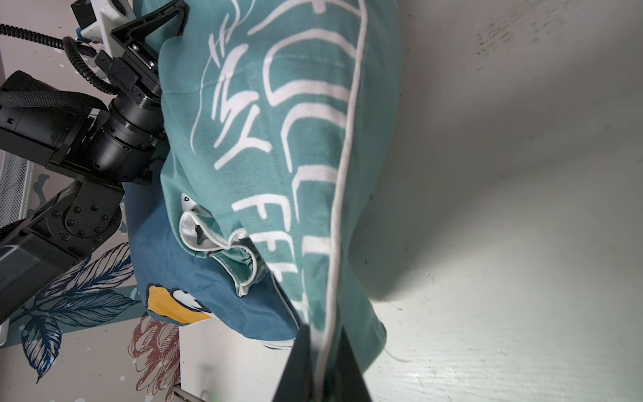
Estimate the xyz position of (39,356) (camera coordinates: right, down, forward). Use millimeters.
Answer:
(-646, 332, 600)

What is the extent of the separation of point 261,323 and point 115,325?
0.634 m

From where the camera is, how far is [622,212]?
129mm

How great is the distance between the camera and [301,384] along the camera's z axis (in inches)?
2.67

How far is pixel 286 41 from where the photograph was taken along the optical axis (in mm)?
106

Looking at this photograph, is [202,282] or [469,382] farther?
[202,282]

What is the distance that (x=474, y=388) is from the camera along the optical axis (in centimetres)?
17.9

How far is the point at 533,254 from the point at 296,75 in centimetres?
16.5

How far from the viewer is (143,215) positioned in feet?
1.186

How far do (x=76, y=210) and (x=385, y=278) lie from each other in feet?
1.064

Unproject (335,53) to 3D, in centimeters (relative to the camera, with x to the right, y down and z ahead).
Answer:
(0.5, -5.4, 10.0)

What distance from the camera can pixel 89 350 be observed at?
0.654 metres

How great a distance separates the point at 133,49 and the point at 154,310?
16.05 inches

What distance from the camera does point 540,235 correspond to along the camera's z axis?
0.153 meters

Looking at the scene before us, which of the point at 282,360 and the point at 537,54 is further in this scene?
the point at 282,360

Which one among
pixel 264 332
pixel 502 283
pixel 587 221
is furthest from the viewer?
pixel 264 332

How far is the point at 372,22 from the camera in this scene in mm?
109

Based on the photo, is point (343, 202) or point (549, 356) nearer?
point (343, 202)

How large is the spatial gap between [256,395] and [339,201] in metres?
0.423

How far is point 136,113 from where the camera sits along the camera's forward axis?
0.259 metres

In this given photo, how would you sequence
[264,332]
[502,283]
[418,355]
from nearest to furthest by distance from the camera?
[502,283]
[418,355]
[264,332]

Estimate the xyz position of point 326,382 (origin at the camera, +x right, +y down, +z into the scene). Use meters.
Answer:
(0.001, 0.049, 0.077)

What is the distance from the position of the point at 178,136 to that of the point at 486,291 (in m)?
0.218
